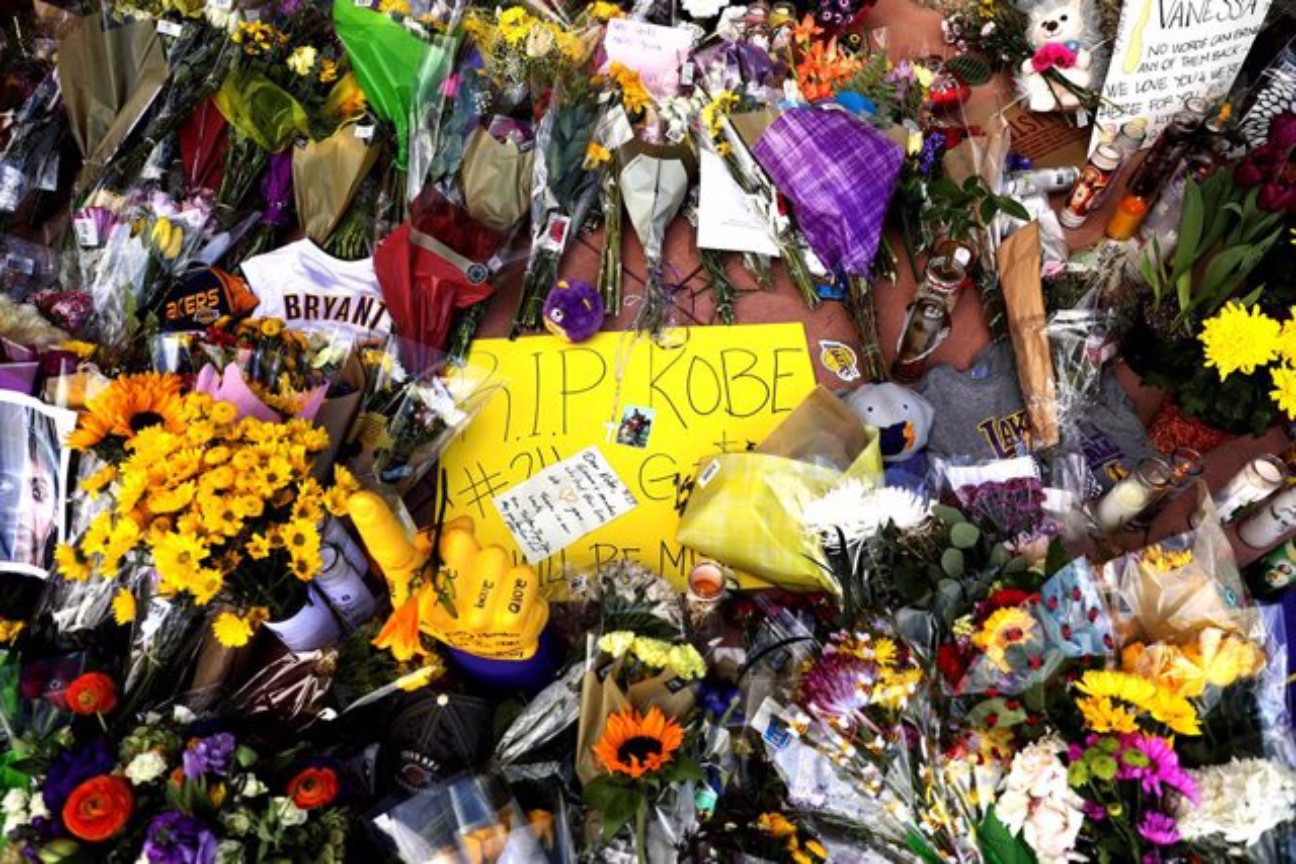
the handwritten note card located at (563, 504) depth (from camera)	1.83 m
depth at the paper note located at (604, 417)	1.92 m
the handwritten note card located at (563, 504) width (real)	0.13 m
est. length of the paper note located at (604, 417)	0.68 m
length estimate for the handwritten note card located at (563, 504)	0.21 m
